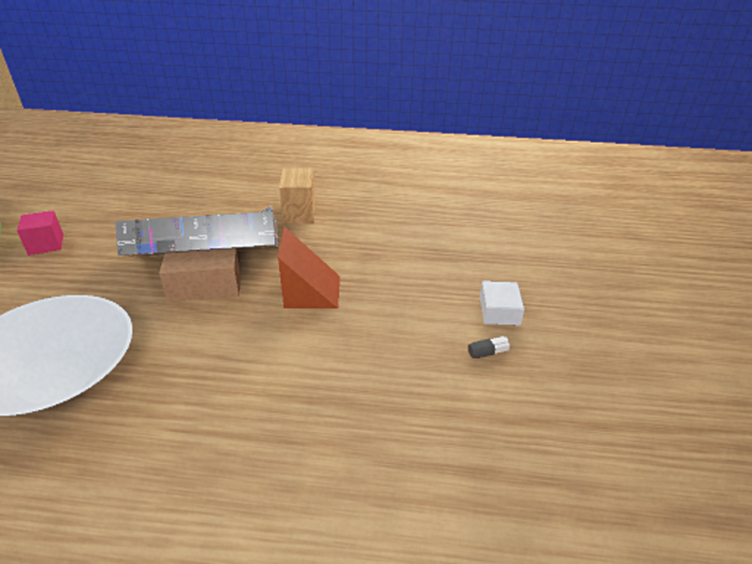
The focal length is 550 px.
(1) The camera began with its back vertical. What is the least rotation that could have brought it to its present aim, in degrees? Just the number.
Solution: 38
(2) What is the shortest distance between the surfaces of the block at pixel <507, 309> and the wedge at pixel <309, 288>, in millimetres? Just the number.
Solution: 143
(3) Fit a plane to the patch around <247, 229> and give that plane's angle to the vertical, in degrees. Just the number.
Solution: 37
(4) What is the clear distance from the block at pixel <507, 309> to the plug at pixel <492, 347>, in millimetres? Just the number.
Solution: 26
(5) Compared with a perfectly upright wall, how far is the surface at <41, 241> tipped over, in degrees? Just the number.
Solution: 0
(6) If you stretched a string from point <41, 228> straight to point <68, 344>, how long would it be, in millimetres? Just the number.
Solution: 182
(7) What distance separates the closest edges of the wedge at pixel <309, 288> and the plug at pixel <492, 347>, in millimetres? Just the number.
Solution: 135
